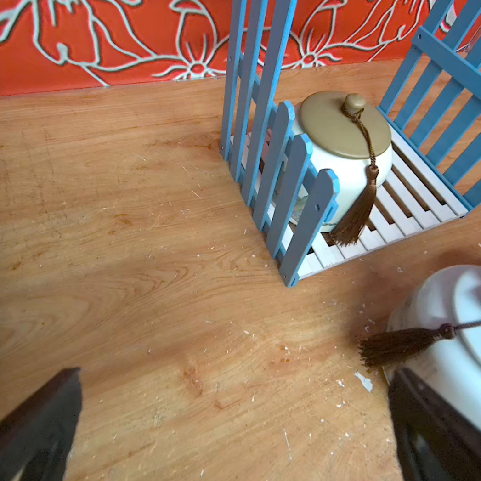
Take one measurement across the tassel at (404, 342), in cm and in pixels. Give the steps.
True size ≈ 9.6 cm
Endpoints: (361, 356), (470, 322)
Apparent size = sqrt((470 - 361)^2 + (356 - 322)^2) = 114 px
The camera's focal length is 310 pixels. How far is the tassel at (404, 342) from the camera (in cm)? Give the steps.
Distance from the camera = focal length * true size / apparent size = 310 * 9.6 / 114 = 26.1 cm
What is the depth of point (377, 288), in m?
0.355
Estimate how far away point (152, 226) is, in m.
0.363
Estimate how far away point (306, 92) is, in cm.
55.5
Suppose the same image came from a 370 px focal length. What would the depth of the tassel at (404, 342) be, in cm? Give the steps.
Distance from the camera = focal length * true size / apparent size = 370 * 9.6 / 114 = 31.2 cm
